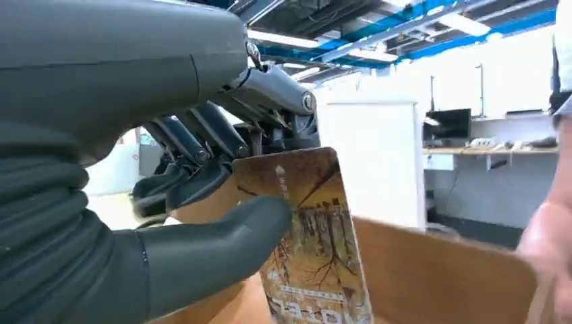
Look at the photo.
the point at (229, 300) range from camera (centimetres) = 24.5
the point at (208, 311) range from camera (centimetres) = 23.2
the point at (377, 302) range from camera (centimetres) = 18.0
